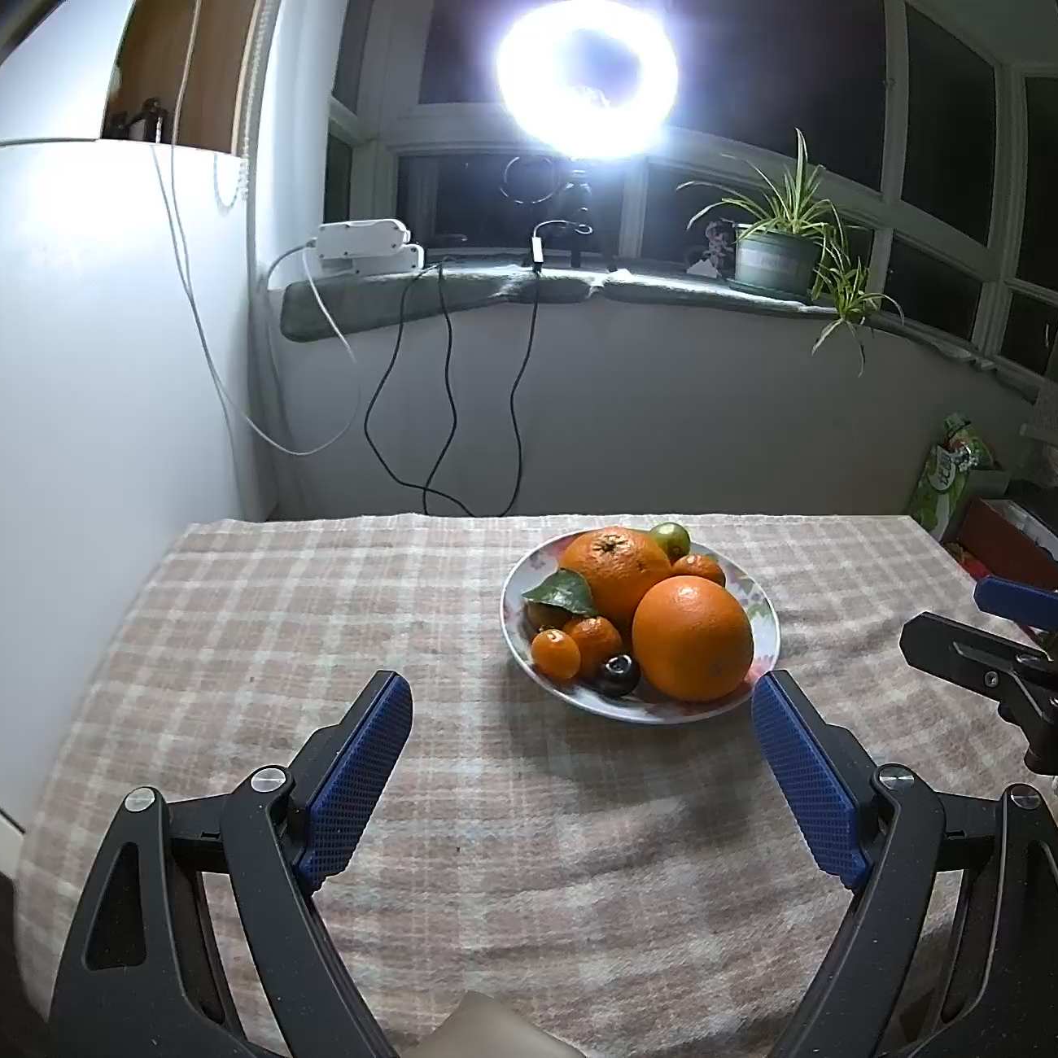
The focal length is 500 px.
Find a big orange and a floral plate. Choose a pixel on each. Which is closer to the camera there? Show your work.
Big orange: pixel (692, 640), depth ≈ 23.7 cm
Floral plate: pixel (763, 607), depth ≈ 31.9 cm
Comparison: 23.7 < 31.9
Answer: big orange
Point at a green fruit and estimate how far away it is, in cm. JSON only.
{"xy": [671, 536], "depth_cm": 34.8}
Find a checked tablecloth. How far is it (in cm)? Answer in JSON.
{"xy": [265, 618], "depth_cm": 30.7}
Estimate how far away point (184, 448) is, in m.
0.40
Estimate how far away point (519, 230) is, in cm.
120.3
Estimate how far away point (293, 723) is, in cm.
24.2
